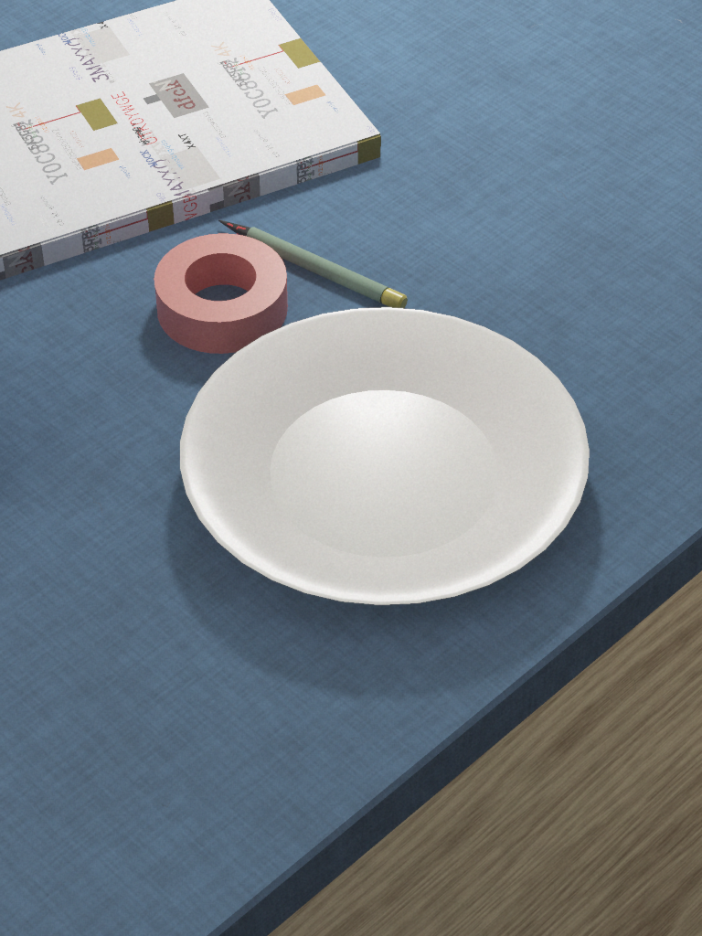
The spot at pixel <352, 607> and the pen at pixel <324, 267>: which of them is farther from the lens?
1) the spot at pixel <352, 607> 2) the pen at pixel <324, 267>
2
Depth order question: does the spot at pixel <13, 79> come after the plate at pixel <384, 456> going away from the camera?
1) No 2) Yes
2
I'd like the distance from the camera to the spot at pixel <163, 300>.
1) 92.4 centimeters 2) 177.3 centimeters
1
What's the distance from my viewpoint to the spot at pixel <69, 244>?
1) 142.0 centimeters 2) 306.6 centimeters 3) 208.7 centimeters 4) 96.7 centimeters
4
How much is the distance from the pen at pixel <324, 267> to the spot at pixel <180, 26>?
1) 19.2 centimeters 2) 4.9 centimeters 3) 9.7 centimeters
1
